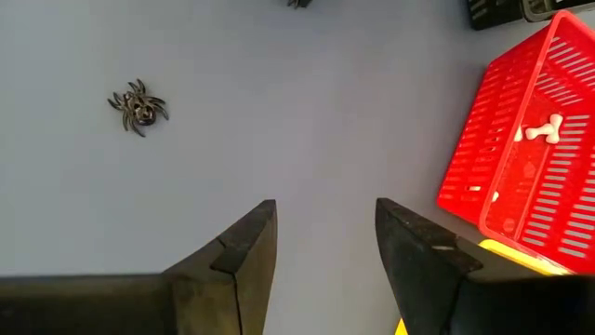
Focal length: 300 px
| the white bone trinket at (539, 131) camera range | 25 cm. |
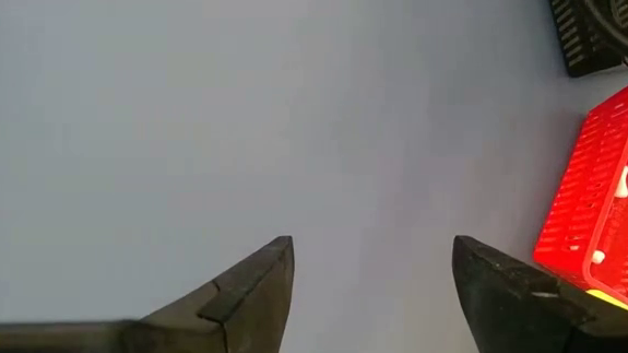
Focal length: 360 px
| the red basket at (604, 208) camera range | 20 cm. |
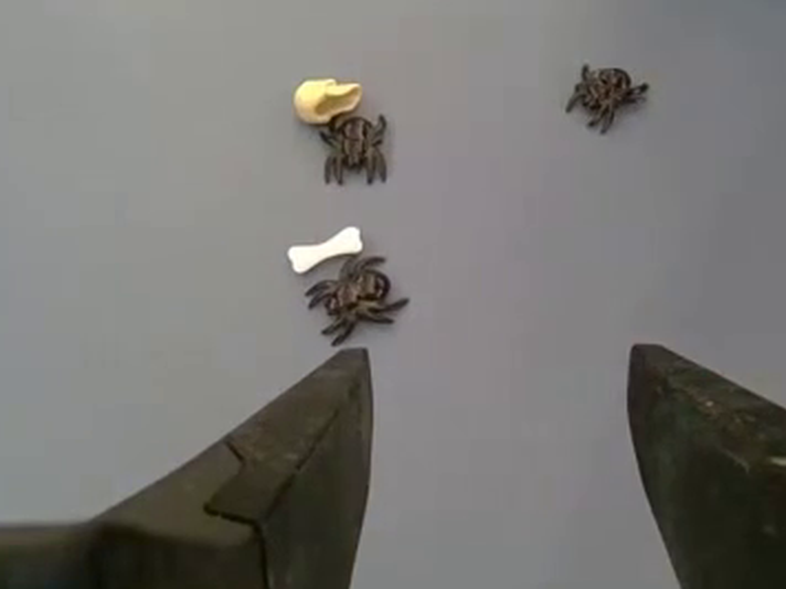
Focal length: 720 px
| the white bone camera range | 25 cm. |
